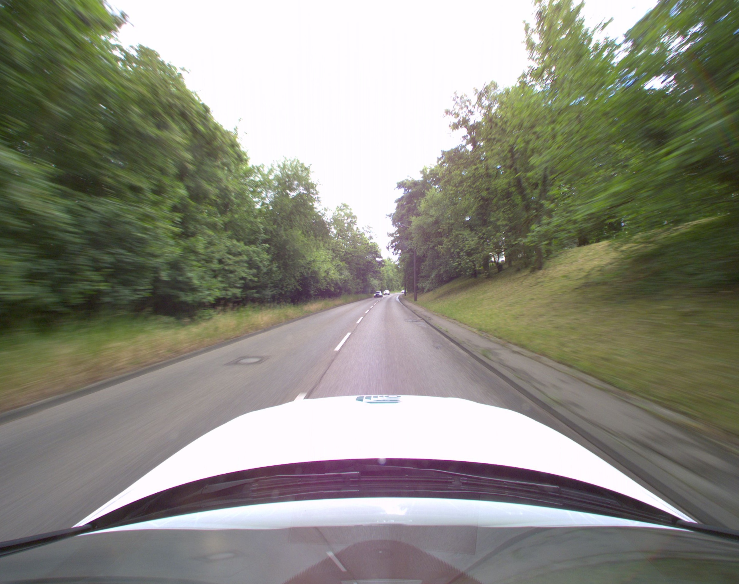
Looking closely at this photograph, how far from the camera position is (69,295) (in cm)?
540

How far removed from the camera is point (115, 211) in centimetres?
571

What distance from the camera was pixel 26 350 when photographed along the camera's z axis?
402 cm

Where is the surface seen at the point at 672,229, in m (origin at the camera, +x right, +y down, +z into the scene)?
(5.70, -1.16, 5.30)

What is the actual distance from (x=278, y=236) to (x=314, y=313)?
5.25m

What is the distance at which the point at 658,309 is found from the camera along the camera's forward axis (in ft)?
18.6

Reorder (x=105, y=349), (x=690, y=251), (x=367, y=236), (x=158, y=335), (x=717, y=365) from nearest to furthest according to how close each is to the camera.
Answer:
(x=717, y=365) → (x=105, y=349) → (x=158, y=335) → (x=690, y=251) → (x=367, y=236)

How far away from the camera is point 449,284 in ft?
112

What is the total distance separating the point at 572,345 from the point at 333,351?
5.24m

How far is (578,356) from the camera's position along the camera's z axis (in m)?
5.06

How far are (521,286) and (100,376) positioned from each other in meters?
15.7

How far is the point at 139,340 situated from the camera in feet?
19.2

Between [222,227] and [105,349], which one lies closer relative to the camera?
[105,349]

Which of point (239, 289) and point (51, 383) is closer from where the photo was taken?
point (51, 383)

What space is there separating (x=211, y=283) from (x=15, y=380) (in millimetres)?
6464

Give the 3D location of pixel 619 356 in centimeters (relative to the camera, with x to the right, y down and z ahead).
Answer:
(403, 107, 454)

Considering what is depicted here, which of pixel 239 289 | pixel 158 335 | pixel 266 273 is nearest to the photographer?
pixel 158 335

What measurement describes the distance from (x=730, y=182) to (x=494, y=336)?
537 centimetres

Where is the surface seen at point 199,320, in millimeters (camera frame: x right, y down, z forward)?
(-6782, 1133, 10684)

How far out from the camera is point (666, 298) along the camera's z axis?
6.10 metres

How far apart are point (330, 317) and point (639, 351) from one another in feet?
45.2

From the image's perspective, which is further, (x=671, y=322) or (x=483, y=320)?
(x=483, y=320)

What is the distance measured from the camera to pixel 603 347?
16.5ft
